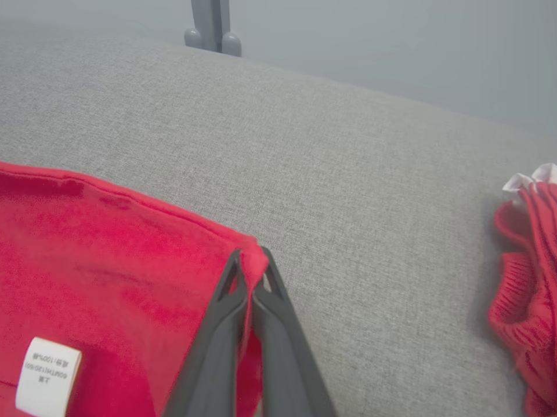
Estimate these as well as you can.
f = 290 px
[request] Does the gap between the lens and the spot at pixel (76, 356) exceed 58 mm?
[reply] Yes
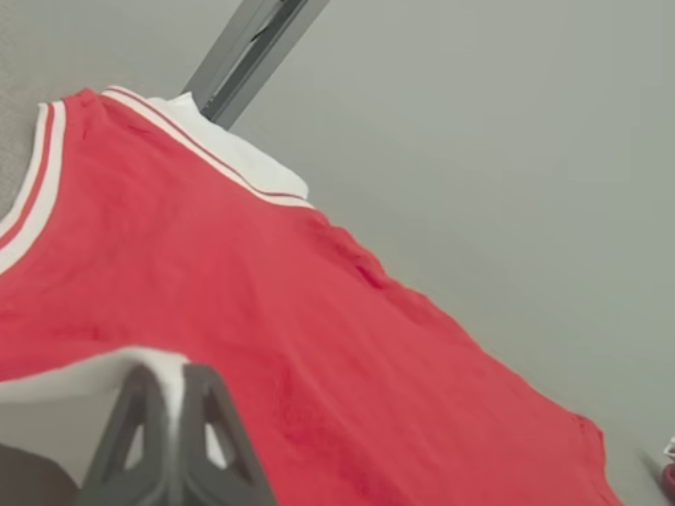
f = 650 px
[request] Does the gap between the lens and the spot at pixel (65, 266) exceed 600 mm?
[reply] No
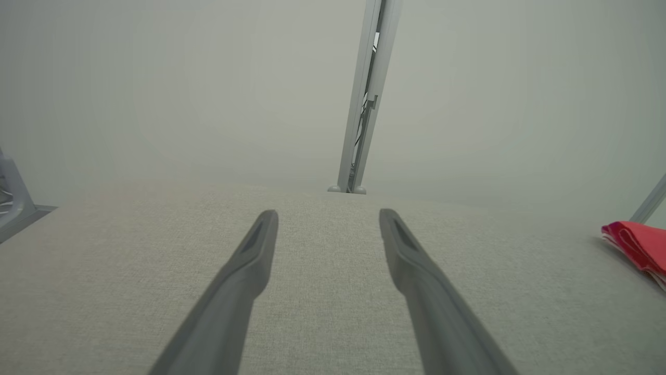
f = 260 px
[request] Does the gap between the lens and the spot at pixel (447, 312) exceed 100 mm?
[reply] No
